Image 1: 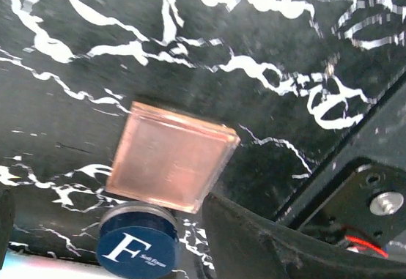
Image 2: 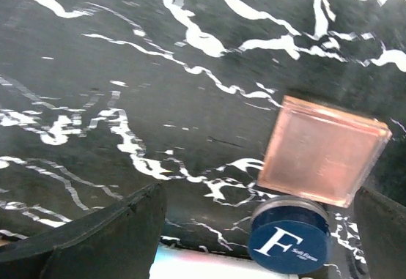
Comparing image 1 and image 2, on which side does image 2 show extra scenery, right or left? left
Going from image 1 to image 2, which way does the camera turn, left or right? left
